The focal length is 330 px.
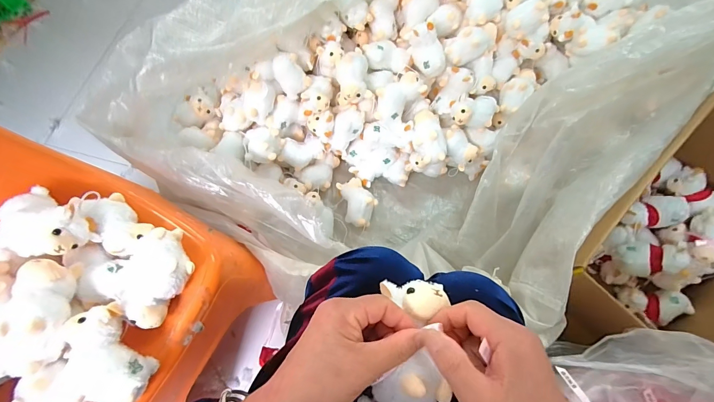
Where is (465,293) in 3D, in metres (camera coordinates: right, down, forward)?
(0.109, 0.093, 0.334)

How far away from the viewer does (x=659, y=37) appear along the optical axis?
0.61 meters

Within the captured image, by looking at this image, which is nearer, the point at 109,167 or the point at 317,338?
the point at 317,338

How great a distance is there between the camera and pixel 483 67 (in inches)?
30.96

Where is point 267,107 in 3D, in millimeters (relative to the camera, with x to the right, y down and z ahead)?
(-194, -202, 725)

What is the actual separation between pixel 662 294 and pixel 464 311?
72.2cm

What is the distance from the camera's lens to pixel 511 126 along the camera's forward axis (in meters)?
0.77

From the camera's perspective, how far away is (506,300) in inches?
13.27

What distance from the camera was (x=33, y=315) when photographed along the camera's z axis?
0.37 m

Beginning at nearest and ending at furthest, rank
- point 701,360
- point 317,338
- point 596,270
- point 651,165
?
1. point 317,338
2. point 701,360
3. point 651,165
4. point 596,270

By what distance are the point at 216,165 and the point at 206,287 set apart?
25.0cm

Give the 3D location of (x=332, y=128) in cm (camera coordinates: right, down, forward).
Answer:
(-5.8, -16.9, 78.3)

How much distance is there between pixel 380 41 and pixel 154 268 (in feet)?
2.12

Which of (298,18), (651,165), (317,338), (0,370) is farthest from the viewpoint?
(298,18)

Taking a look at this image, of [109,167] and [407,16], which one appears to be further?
[109,167]

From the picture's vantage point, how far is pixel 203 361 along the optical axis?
20.20 inches

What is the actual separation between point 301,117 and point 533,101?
515 mm

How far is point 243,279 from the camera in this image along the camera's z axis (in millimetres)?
560

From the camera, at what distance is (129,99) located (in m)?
0.68

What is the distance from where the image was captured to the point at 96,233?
465mm

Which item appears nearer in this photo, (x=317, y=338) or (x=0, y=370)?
(x=317, y=338)

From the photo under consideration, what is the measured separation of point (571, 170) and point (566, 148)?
0.247ft

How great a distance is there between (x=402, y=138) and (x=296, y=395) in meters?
0.63
